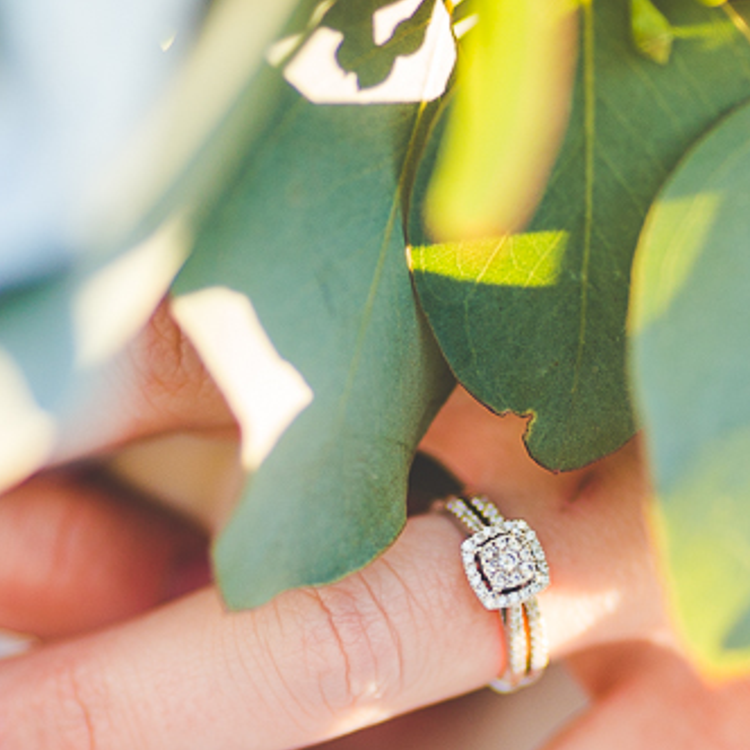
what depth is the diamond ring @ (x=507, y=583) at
14.3 cm
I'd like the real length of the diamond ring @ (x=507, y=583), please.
1.9 cm
